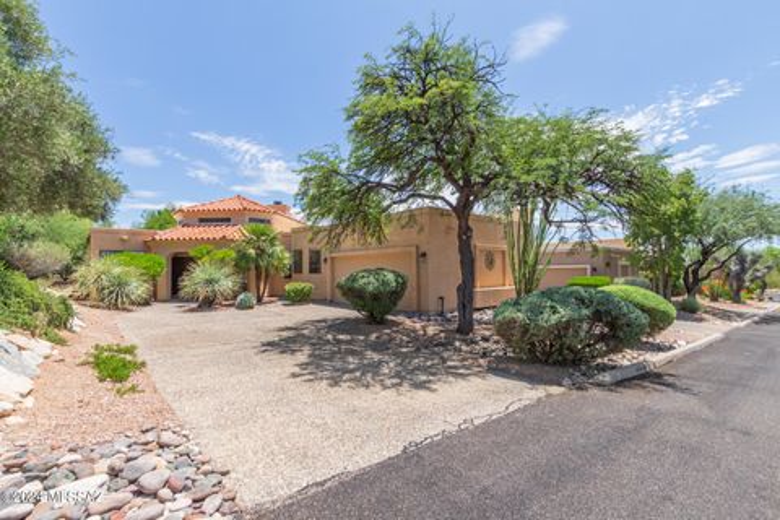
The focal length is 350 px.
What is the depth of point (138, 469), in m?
3.229
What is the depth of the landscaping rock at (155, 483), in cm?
305.3
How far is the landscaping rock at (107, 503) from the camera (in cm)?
277.9
